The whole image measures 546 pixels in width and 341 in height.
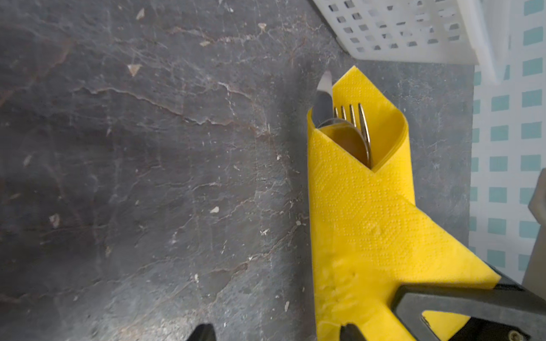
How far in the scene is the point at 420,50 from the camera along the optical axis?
0.198 meters

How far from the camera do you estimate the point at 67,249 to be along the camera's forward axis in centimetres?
11.2

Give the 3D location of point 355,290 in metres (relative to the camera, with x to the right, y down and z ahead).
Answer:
(0.048, 0.065, 0.162)

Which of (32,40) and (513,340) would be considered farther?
(513,340)

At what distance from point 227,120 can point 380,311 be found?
13.4 cm

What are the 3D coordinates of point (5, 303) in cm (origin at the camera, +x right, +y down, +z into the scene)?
(-9.4, 4.4, 9.9)

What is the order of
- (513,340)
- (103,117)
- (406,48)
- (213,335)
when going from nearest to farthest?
(213,335) < (103,117) < (513,340) < (406,48)

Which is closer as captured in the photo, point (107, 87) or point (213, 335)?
point (213, 335)

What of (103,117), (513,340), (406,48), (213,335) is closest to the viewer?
(213,335)

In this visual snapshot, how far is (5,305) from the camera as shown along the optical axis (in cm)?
9.9

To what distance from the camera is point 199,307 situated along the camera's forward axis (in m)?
0.151

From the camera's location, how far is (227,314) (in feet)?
0.535

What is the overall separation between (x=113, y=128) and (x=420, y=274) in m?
0.168

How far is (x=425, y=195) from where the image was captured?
0.390 meters

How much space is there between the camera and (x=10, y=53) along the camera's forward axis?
0.102 metres

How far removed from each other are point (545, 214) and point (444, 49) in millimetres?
110

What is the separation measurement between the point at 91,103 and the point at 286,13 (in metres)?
0.140

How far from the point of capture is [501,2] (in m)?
0.214

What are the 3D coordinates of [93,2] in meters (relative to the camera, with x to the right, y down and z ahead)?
(-0.075, -0.065, 0.121)

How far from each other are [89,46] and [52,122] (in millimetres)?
33

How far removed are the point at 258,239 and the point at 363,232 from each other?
0.065 meters

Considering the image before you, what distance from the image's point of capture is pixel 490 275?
15.8cm

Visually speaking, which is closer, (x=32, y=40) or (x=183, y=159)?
(x=32, y=40)
